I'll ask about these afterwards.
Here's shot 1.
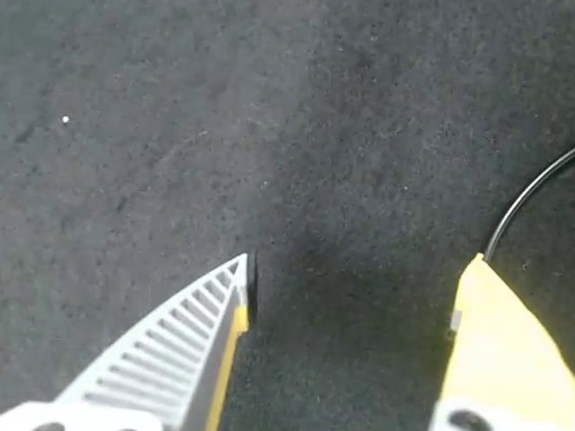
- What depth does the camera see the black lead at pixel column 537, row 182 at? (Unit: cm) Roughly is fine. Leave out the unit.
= 15
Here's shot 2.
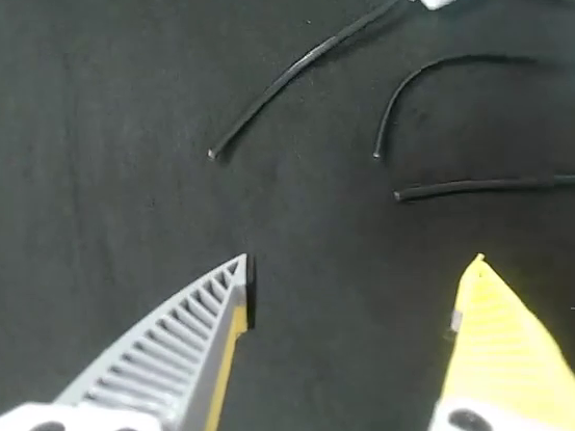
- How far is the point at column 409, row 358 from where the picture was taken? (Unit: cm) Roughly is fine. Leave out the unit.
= 22
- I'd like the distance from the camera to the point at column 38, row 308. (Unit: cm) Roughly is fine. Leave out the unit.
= 23
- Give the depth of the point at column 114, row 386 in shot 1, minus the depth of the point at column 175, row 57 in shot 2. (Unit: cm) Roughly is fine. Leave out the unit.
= -16
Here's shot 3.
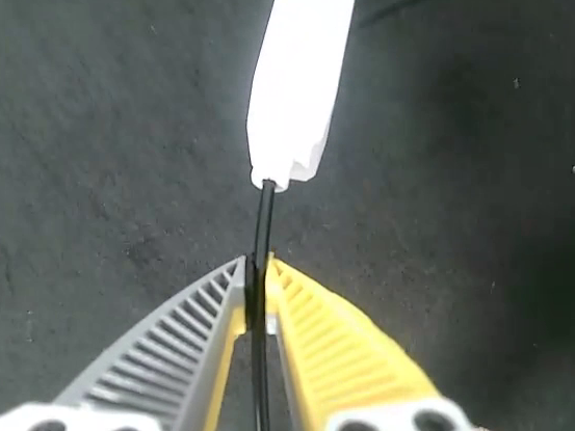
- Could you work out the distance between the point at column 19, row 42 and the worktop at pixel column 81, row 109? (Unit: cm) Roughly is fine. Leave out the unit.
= 5
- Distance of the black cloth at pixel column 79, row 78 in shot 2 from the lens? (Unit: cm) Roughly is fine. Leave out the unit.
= 25
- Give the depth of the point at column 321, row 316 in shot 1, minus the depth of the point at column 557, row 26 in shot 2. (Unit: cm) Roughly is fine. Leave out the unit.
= -8
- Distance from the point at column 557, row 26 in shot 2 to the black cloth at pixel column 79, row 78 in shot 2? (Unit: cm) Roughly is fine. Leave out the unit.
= 25
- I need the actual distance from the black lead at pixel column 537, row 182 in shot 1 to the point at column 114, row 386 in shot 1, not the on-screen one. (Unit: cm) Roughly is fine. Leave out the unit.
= 14
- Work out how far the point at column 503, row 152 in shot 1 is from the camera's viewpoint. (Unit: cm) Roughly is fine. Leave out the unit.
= 15
